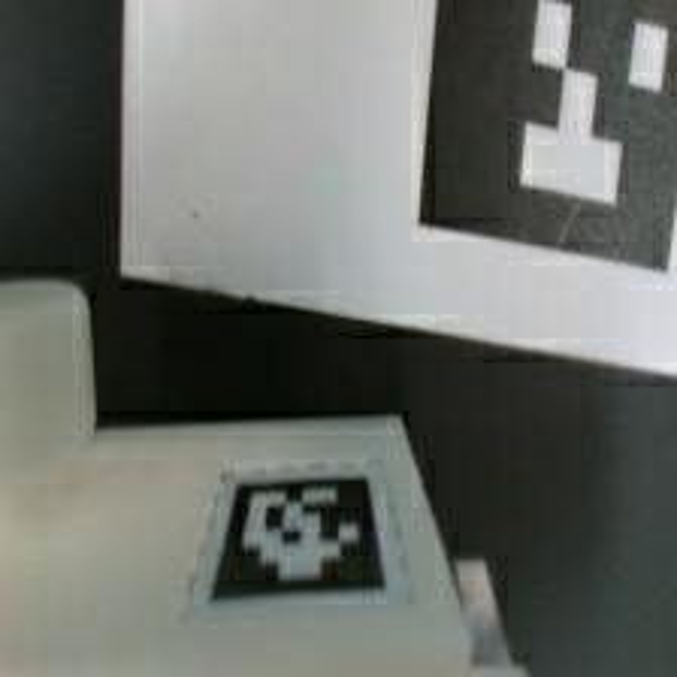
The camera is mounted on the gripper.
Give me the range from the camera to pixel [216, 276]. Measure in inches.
Approx. 3.5 inches.
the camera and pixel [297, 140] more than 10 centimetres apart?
No.
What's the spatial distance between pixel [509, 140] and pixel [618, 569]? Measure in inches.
Approx. 2.2 inches.
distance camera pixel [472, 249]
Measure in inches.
Approx. 3.5 inches.
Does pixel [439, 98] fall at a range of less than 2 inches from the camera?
No.
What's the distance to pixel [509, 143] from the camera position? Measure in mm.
Approx. 88 millimetres.
